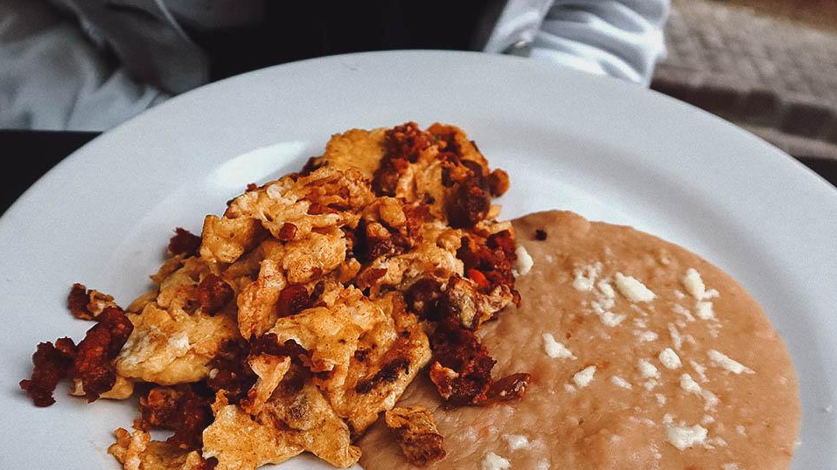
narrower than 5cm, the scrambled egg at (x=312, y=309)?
no

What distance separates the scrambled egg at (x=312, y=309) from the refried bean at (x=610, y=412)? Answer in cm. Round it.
A straight line from the scrambled egg at (x=312, y=309) to the refried bean at (x=610, y=412) would be 8cm long.

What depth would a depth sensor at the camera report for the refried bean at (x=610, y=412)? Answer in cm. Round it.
The refried bean at (x=610, y=412) sits 25cm from the camera.

